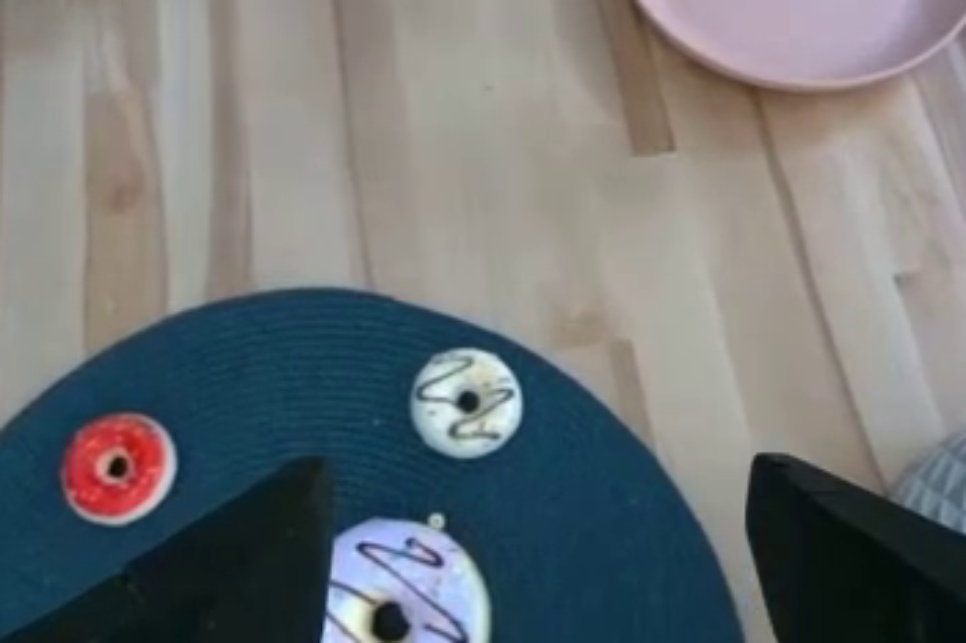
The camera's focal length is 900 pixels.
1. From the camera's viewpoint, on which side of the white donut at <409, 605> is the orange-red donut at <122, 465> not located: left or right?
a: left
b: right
b
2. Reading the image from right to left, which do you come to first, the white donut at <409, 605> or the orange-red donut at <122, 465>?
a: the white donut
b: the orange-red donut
a
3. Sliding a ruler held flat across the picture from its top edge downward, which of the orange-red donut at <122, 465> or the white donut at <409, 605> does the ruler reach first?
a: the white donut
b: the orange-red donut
b
